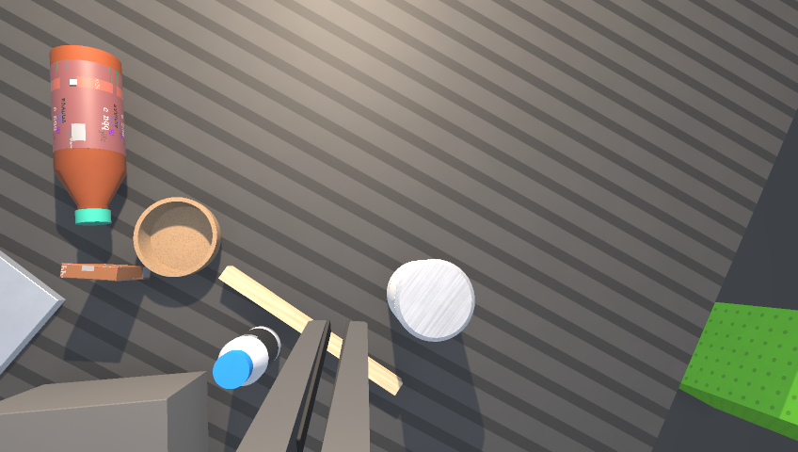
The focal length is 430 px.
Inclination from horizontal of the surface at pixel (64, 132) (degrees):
12
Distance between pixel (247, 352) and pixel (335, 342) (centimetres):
10.4
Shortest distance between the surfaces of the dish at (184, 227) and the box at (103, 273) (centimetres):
0.5
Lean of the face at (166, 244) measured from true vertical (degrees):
90
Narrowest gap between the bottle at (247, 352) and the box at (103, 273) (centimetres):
11.9
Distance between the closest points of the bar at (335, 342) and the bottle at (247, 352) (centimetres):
1.8
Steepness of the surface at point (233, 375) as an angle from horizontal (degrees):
0
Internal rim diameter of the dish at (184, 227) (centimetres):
7.5
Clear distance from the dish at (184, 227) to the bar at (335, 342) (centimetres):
1.8
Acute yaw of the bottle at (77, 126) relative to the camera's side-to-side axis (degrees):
84
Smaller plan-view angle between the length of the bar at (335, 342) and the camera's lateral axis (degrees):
34
